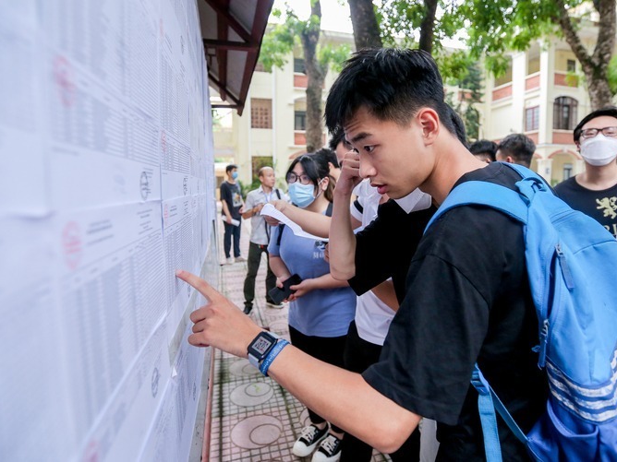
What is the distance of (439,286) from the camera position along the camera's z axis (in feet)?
2.59

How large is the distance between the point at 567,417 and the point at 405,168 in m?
0.66

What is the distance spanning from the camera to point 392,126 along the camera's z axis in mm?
1010

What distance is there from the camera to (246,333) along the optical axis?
3.21 ft

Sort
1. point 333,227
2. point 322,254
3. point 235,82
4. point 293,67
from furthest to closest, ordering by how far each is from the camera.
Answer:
1. point 293,67
2. point 235,82
3. point 322,254
4. point 333,227

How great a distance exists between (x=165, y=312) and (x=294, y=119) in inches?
739

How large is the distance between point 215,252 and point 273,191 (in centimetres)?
124

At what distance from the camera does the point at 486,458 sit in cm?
94

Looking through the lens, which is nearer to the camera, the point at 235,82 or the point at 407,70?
the point at 407,70

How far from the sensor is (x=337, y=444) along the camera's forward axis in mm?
2369

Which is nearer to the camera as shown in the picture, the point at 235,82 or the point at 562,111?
the point at 235,82

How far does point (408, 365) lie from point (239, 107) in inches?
182

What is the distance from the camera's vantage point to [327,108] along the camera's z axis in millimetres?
1143

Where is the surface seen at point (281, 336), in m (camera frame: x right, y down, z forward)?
(-0.28, 1.06, 4.00)

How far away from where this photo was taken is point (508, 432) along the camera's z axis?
963 millimetres

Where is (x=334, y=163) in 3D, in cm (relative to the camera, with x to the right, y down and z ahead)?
(18, -47, 276)

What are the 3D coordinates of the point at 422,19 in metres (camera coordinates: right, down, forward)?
(1.30, -2.42, 4.58)

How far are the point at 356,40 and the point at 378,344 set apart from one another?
3.47 m

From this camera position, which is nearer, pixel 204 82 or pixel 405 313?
pixel 405 313

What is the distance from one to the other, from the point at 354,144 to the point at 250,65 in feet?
8.23

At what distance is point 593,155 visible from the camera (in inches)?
110

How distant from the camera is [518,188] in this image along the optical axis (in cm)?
92

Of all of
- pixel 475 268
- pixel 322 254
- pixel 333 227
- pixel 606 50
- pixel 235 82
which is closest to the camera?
pixel 475 268
